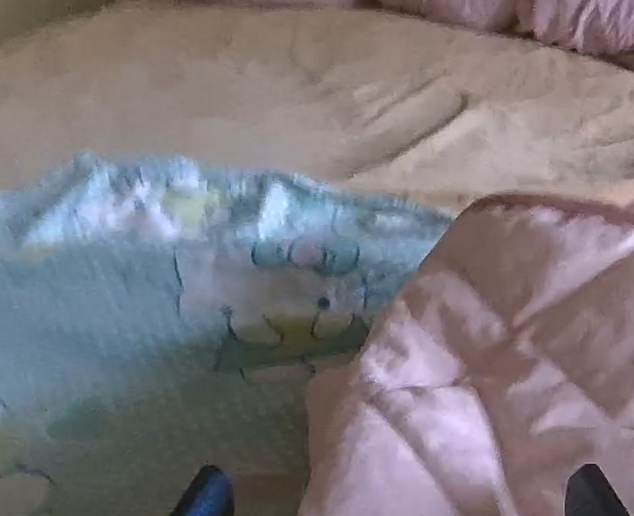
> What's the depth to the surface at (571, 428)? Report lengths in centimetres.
About 12.8 cm.
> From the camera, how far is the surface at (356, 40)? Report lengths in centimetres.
About 84.6 cm.
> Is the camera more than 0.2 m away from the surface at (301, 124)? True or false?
True.
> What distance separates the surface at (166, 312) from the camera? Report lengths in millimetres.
About 260 mm.
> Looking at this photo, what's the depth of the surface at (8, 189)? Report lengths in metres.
About 0.406 m.
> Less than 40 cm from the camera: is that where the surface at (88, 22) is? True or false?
False.
